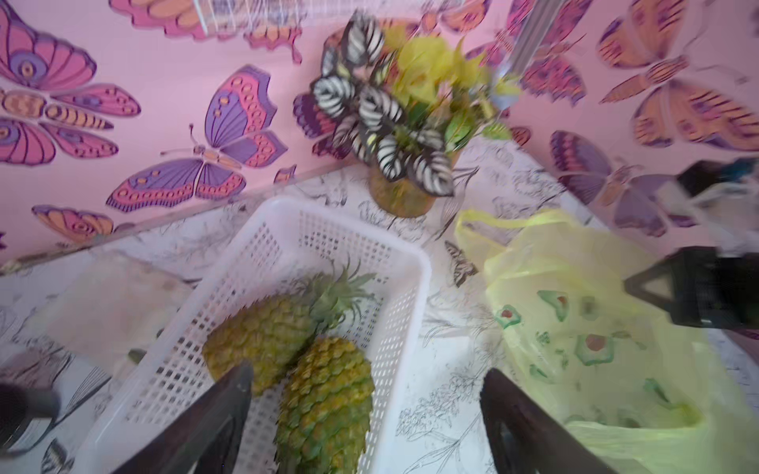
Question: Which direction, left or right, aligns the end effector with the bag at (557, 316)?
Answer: For the bag at (557, 316), it's right.

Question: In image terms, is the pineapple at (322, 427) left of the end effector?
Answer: yes

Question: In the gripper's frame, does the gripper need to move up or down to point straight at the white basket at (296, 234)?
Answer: Move down.

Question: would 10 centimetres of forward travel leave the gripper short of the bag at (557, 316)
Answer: yes

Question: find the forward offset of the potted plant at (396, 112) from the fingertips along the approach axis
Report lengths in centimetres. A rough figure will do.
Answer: Roughly 26 centimetres ahead of the tips.

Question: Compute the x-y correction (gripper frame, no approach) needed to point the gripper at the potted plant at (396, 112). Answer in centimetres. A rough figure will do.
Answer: Go 3 centimetres right and 7 centimetres up.

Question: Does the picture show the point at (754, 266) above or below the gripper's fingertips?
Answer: The point at (754, 266) appears above the gripper's fingertips in the picture.

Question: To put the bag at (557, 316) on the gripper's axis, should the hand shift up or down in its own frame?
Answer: Shift down.

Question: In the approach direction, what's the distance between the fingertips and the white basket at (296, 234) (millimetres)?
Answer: Roughly 340 millimetres ahead of the tips.

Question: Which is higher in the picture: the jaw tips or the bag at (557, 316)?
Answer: The bag at (557, 316) is higher in the picture.

